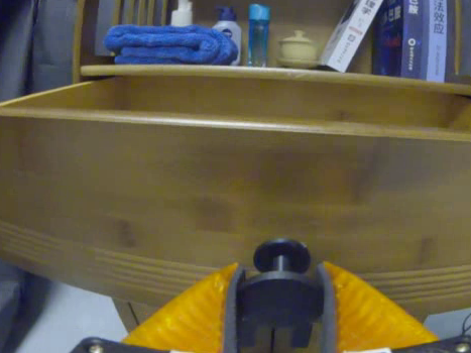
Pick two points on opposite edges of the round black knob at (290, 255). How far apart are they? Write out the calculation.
Physical size ≈ 2.6 cm
Edges: (254, 254), (310, 256)
Apparent size = √((310 − 254)² + (256 − 254)²) = 56 px
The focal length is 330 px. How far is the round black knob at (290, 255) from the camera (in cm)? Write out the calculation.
Depth = focal length × physical size / apparent size = 330 × 2.6 / 56 = 15.3 cm
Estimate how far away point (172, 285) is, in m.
0.16
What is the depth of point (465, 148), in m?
0.14
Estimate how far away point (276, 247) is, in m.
0.14
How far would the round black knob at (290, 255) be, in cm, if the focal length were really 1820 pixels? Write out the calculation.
Depth = focal length × physical size / apparent size = 1820 × 2.6 / 56 = 84.5 cm
